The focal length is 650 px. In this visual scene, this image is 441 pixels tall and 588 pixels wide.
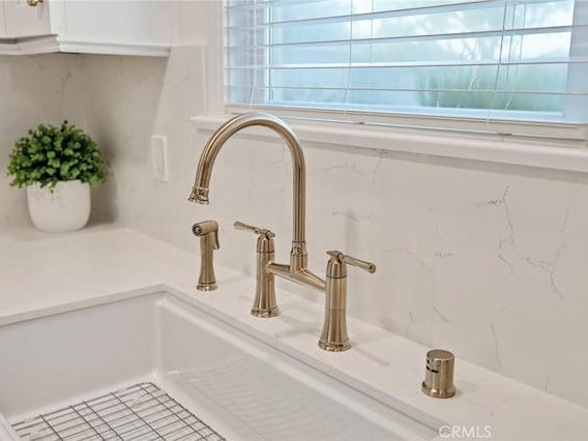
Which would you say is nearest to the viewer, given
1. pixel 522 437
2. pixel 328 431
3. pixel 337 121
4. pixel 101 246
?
pixel 522 437

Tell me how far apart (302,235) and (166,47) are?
718mm

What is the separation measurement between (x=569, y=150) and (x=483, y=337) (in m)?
0.33

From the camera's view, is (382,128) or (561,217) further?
(382,128)

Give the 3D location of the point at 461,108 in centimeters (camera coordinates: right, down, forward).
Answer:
(28, -19, 107)

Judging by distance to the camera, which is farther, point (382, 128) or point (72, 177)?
point (72, 177)

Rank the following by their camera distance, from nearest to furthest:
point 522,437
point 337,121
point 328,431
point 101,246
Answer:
point 522,437, point 328,431, point 337,121, point 101,246

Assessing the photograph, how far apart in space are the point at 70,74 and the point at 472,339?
4.94 ft

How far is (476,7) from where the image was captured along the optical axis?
3.19 feet

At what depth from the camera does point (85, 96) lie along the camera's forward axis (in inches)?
79.5

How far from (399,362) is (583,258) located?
1.09 feet

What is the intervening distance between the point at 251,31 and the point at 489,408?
937 millimetres

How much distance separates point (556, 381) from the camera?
0.94 metres

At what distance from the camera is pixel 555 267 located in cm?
91

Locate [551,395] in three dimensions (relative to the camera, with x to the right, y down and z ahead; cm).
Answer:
(38, 26, 95)

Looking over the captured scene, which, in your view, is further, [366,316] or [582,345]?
[366,316]

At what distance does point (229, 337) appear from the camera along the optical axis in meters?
1.23

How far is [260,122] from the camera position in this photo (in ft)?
3.50

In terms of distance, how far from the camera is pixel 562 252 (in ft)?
2.95

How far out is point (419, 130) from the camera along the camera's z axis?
1.08m

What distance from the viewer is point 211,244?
136 cm

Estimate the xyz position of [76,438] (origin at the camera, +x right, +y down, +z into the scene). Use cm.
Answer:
(-39, 39, 117)

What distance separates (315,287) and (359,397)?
22 cm
